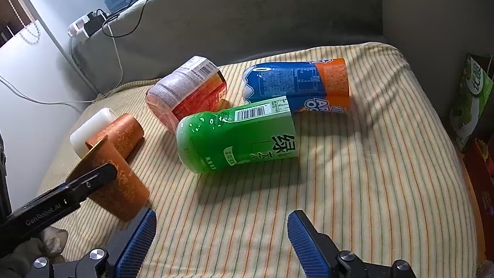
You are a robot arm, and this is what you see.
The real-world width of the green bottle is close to 5.5 centimeters.
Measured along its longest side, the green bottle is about 11.3 centimeters.
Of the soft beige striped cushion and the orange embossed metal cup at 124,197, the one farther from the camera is the orange embossed metal cup.
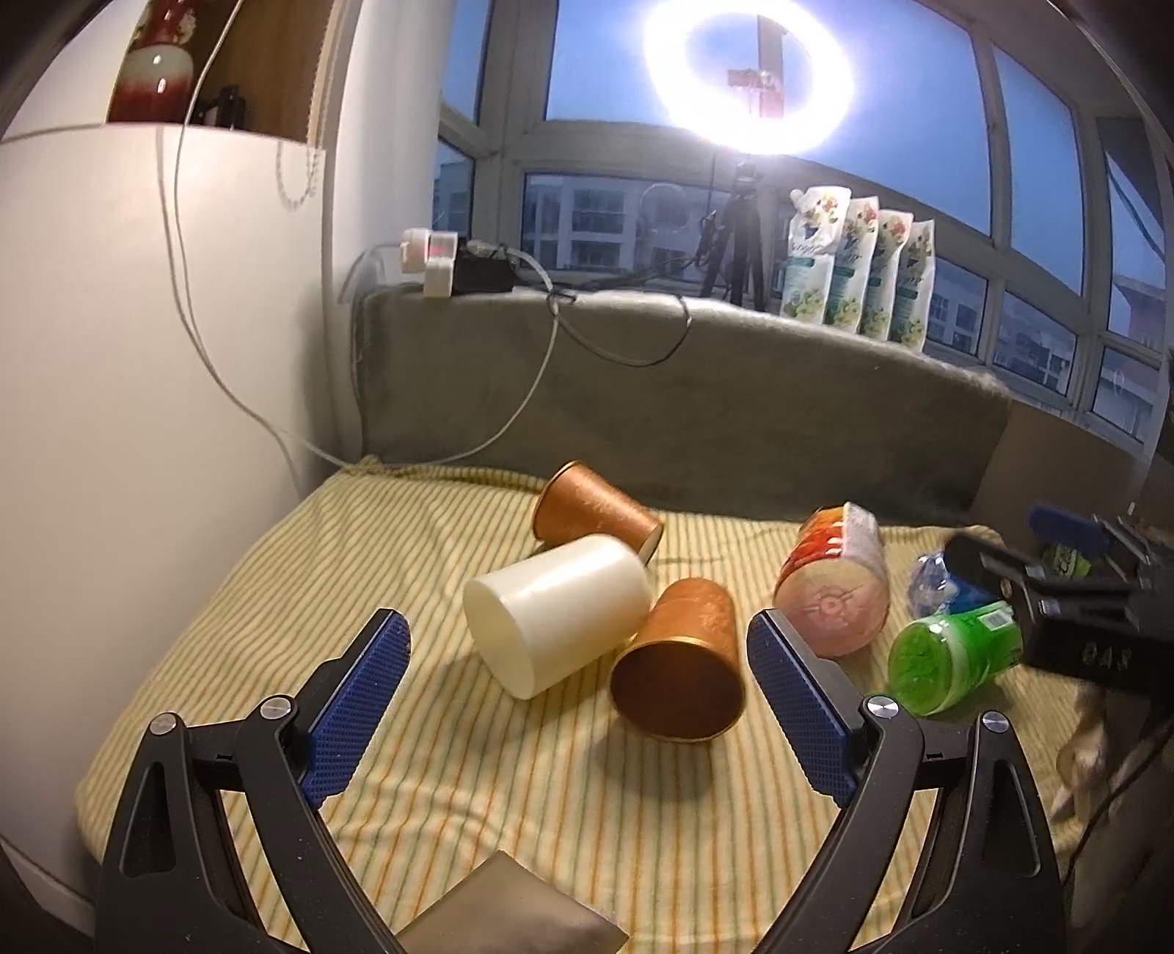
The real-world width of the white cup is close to 6.8 centimeters.
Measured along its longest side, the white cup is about 10.9 centimeters.
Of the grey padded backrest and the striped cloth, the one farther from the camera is the grey padded backrest.
